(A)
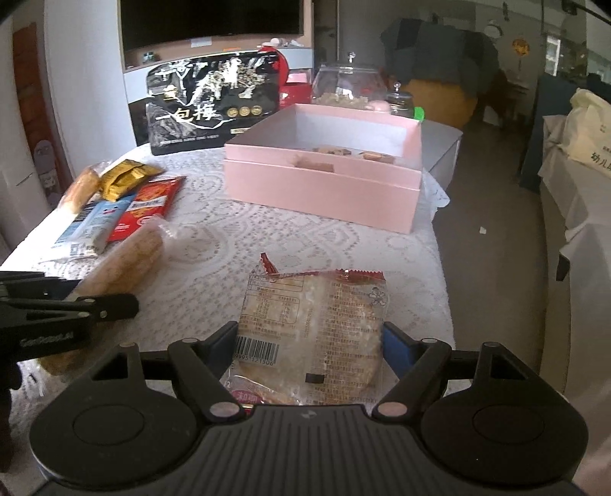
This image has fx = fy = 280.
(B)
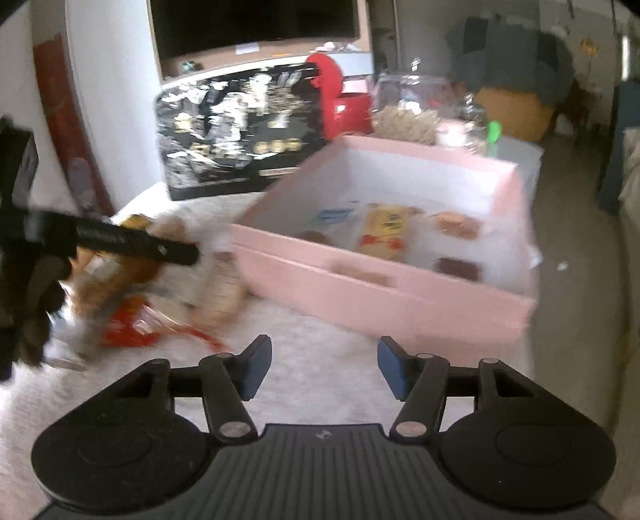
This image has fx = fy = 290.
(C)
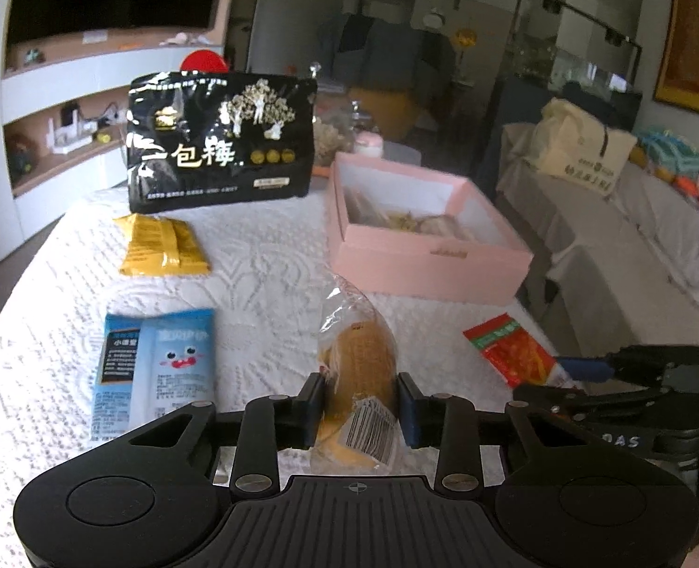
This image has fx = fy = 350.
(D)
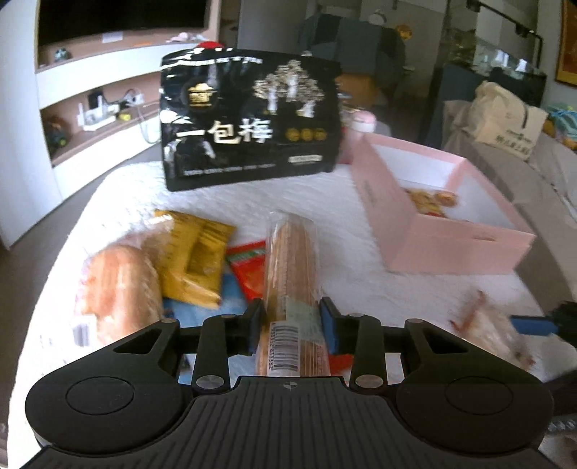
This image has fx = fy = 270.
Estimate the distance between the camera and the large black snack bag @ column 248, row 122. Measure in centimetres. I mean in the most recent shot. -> Looking through the camera, the large black snack bag @ column 248, row 122 is about 29.5 centimetres away.
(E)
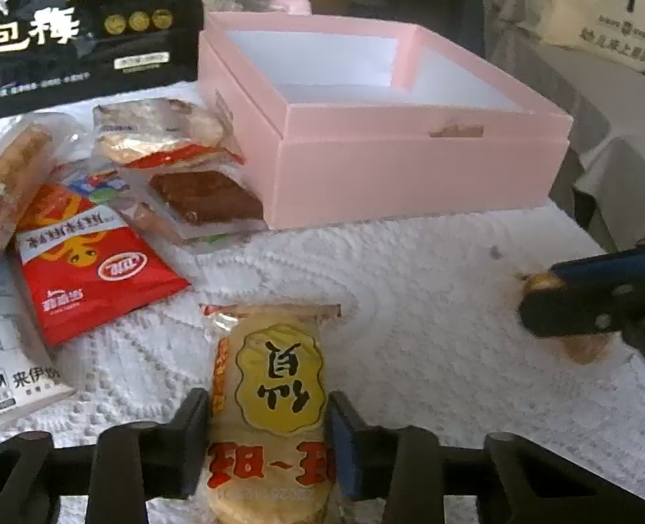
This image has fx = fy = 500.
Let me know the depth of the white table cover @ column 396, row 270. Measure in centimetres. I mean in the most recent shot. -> The camera sees the white table cover @ column 396, row 270 at a depth of 24.1 centimetres.
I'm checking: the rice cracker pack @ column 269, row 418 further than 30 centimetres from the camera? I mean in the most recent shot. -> no
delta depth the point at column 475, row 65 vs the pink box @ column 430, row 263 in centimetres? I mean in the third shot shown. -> Taking the pink box @ column 430, row 263 as the reference, the point at column 475, row 65 is farther away by 337.2 centimetres.
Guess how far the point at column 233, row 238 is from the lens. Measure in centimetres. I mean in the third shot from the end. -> The camera sees the point at column 233, row 238 at a depth of 35.4 centimetres.
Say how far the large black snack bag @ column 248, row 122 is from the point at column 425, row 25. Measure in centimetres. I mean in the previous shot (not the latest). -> Between the large black snack bag @ column 248, row 122 and the point at column 425, row 25, the distance is 471.3 centimetres.
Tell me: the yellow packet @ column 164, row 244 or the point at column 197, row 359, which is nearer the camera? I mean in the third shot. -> Between the point at column 197, row 359 and the yellow packet @ column 164, row 244, the nearer to the camera turns out to be the point at column 197, row 359.
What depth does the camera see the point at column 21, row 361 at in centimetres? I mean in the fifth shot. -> The point at column 21, row 361 is at a depth of 14.6 centimetres.
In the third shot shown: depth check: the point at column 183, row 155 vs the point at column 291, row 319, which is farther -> Comparing the point at column 291, row 319 and the point at column 183, row 155, the more distant object is the point at column 183, row 155.
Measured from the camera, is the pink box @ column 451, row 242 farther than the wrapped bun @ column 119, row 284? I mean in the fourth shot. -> yes
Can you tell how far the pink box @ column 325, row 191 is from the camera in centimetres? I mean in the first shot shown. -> The pink box @ column 325, row 191 is at a depth of 26.3 centimetres.
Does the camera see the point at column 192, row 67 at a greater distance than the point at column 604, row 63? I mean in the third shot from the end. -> no
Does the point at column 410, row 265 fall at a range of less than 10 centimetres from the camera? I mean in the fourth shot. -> no
